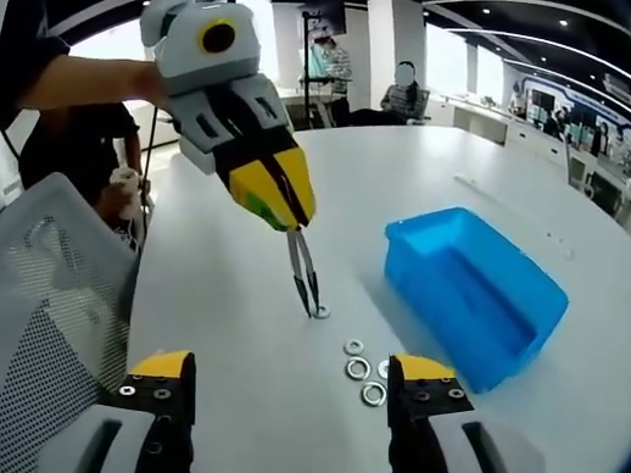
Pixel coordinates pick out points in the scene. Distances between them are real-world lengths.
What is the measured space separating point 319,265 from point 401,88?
240.4 centimetres

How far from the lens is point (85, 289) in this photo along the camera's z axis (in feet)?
0.58

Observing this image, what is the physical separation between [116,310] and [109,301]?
0.040ft

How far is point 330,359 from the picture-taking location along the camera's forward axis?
0.18 metres

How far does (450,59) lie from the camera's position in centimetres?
362.5

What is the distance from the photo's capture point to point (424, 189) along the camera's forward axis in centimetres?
42.2

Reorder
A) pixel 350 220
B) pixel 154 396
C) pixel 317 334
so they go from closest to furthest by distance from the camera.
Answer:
1. pixel 154 396
2. pixel 317 334
3. pixel 350 220

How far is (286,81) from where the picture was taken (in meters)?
3.39

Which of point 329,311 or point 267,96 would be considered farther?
point 329,311

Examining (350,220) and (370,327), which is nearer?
(370,327)

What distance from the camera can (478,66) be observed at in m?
3.83

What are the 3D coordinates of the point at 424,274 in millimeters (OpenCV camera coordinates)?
(88, 30, 193)

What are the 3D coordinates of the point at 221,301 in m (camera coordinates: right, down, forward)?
(-0.087, 0.060, 0.222)

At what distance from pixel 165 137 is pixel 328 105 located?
2728 millimetres

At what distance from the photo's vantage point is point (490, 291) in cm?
22.4

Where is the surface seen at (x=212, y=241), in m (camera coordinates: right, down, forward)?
(-0.125, 0.006, 0.298)

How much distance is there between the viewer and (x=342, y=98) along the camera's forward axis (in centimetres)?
227.8

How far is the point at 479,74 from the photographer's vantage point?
390.4 cm

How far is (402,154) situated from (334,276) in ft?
1.50

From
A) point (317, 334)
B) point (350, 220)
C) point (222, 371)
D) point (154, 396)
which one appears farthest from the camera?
point (350, 220)

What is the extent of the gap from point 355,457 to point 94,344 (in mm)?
233

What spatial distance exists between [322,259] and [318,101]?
7.215 ft

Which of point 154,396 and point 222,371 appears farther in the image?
point 222,371
